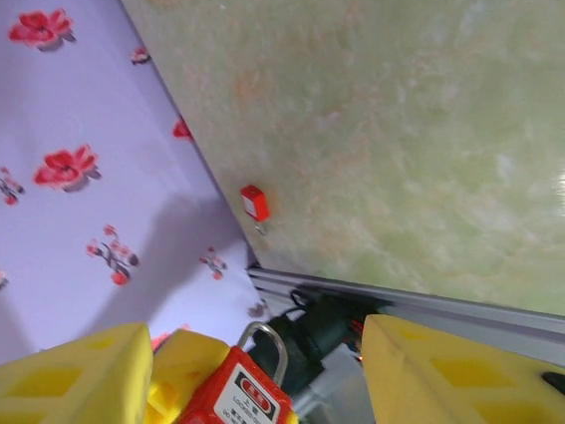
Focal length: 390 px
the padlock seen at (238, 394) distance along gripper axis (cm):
4
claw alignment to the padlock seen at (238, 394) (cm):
left 1, then down 8
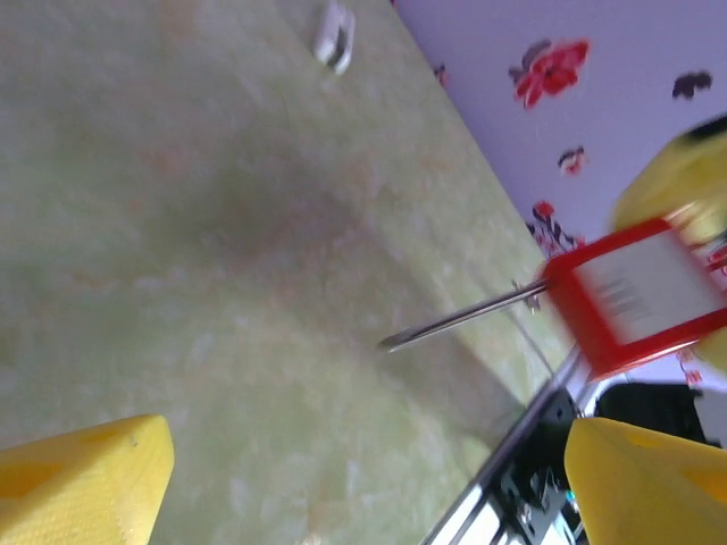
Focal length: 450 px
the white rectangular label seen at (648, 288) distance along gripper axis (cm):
4
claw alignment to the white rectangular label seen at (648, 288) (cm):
right 8, then up 1
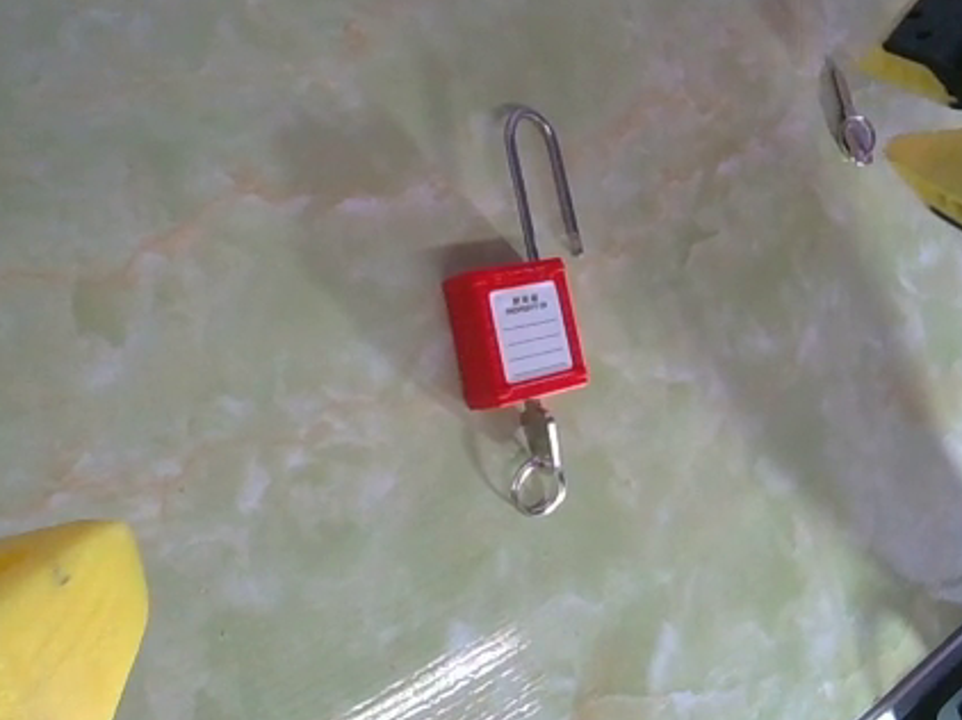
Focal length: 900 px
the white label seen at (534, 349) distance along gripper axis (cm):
17
